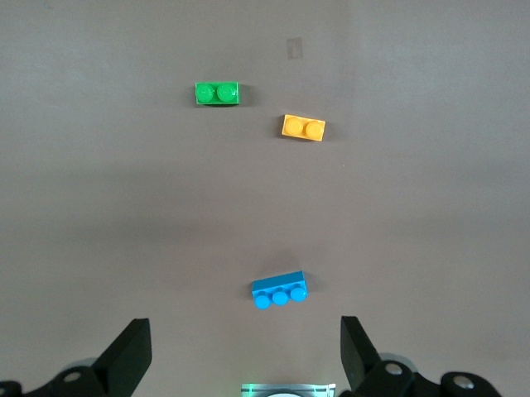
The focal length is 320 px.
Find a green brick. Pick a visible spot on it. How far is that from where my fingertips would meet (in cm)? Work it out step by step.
Where the fingertips would meet: pixel (247, 323), depth ~ 16.4 cm
Green brick: pixel (210, 93), depth ~ 46.1 cm
Forward = object depth - fingertip depth = 46.1 - 16.4 = 29.7 cm
Right of the fingertips ~ -7.1 cm
Down from the fingertips ~ -21.9 cm
Straight-line distance = sqrt(forward**2 + right**2 + down**2) = sqrt(29.7**2 + (-7.1)**2 + (-21.9)**2) = 37.6 cm
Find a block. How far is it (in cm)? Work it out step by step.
Pixel: (277, 289)
Edges: (252, 296), (306, 285)
Apparent size = sqrt((306 - 252)**2 + (296 - 285)**2) = 55 px
Physical size ~ 9.5 cm
Distance from the camera = focal length * physical size / apparent size = 320 * 9.5 / 55 = 55.3 cm
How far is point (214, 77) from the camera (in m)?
0.502
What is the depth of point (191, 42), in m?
0.489
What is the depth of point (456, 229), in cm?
56.8
